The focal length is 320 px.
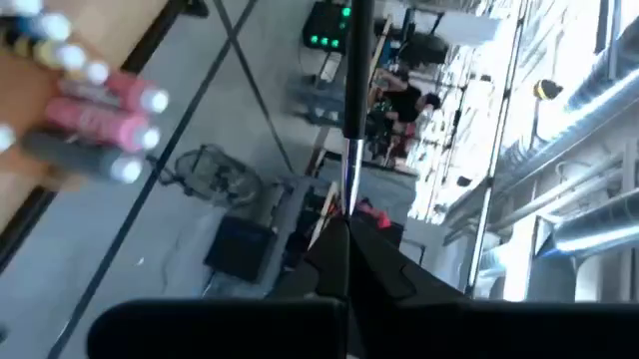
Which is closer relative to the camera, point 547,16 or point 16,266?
point 16,266

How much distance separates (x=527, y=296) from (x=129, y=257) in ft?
9.265

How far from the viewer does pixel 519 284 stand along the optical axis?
2.666 metres

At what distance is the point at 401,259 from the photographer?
0.242ft

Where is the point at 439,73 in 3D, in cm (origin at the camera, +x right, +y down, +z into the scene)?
(146.5, -125.8, 388.2)

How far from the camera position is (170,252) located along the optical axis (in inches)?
88.94

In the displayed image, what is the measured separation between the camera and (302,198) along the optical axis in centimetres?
311.2

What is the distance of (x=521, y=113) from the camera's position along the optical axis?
363.5cm

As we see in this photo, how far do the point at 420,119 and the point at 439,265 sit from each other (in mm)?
1686

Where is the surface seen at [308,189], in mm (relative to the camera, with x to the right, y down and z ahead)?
(-97, 119, 3176)

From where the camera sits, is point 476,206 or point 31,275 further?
point 476,206

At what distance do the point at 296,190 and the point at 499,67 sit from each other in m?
2.921

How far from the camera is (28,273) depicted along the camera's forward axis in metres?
1.354

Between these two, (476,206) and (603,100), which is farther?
(476,206)

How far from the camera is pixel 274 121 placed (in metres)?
3.312

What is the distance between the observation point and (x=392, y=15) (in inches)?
147.42

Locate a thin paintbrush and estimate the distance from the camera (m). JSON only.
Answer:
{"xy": [350, 95], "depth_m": 0.091}

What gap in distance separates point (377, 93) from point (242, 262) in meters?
2.340
